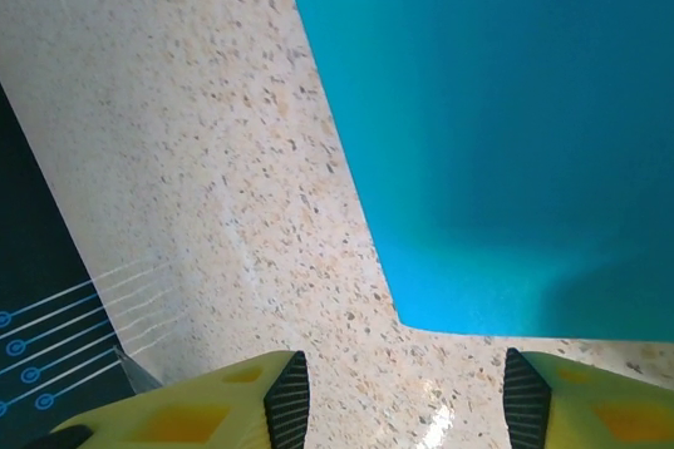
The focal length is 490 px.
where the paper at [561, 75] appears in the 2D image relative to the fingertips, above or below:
Above
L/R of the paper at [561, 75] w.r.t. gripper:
Right
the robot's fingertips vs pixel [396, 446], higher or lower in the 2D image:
Higher
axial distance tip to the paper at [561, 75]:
1.5 cm
